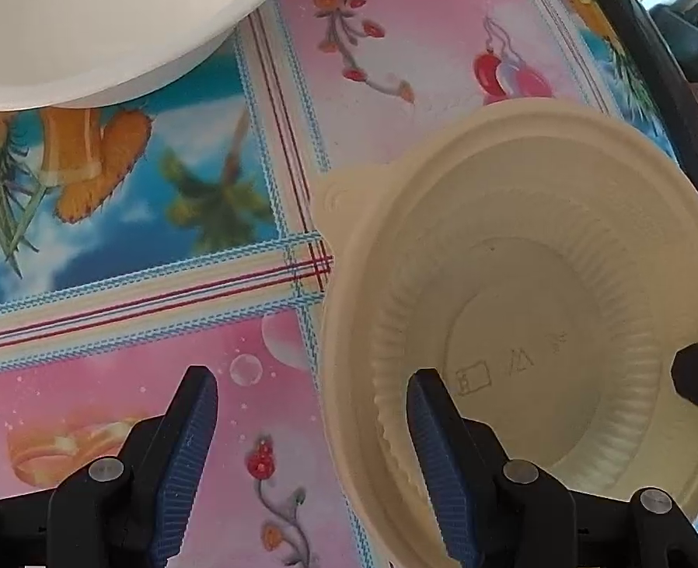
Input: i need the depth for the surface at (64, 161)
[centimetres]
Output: About 14.1 cm.
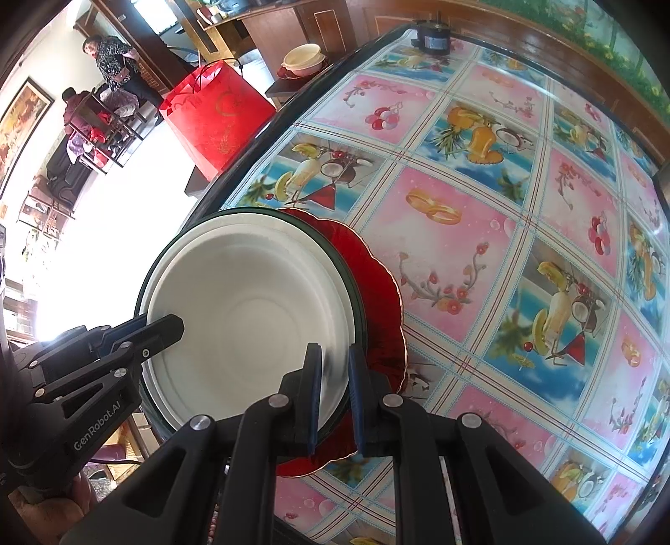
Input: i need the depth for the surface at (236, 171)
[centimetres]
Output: About 28.1 cm.
